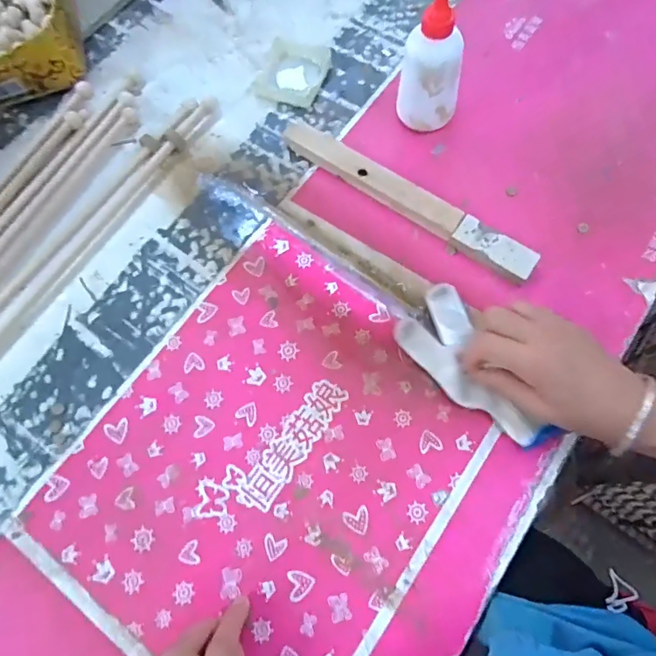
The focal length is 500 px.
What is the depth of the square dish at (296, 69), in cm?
57.7
